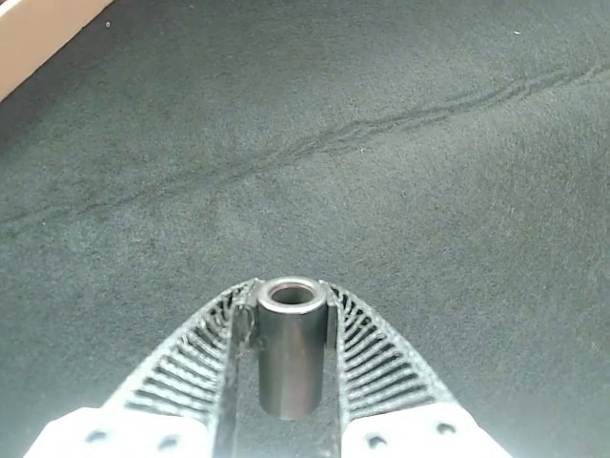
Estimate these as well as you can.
[request] Find the real distance, not the image one, between point x=296, y=294 and the sleeve seen at x=291, y=354.
[reply] 17 millimetres
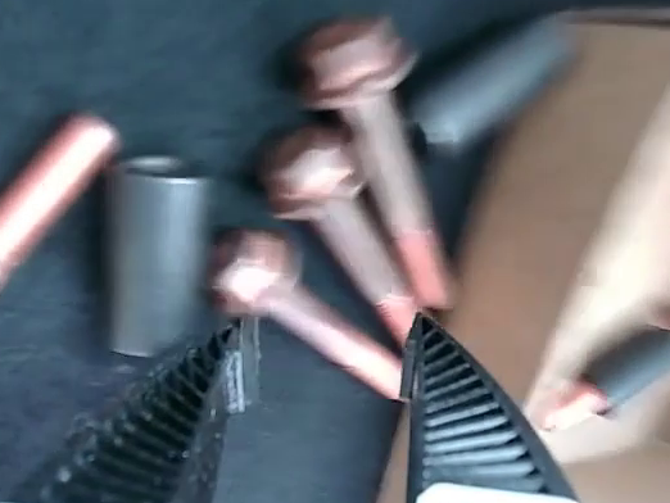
[request] Find the real distance, not the image one, between the grey sleeve seen at x=155, y=253 and the cardboard box seen at x=541, y=227.
A) 29 millimetres
B) 56 millimetres
C) 107 millimetres
[reply] C
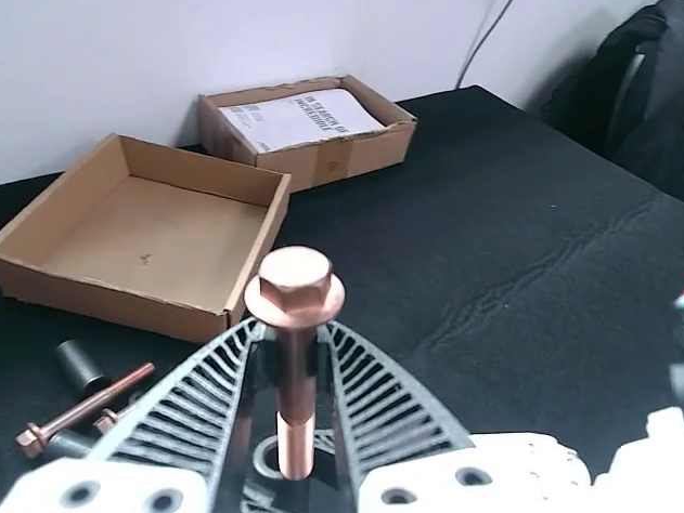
[request] Find the real distance, not the image one, between point x=46, y=216 and the copper bolt seen at x=292, y=369.
A) 206 millimetres
B) 311 millimetres
[reply] B
